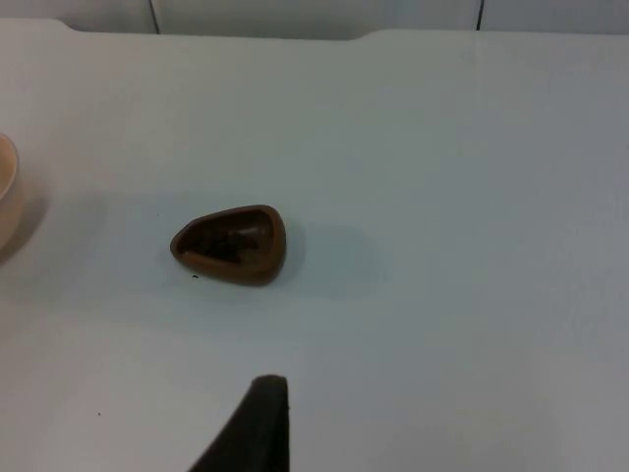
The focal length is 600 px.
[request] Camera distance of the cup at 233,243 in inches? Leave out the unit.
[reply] 19.5
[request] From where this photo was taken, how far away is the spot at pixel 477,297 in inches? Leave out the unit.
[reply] 18.3
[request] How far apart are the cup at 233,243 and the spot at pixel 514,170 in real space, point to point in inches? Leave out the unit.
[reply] 10.5
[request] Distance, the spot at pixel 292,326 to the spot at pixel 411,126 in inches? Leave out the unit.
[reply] 10.4
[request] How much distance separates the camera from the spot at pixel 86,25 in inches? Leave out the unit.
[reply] 30.6
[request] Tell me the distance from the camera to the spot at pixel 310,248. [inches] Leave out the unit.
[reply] 19.9
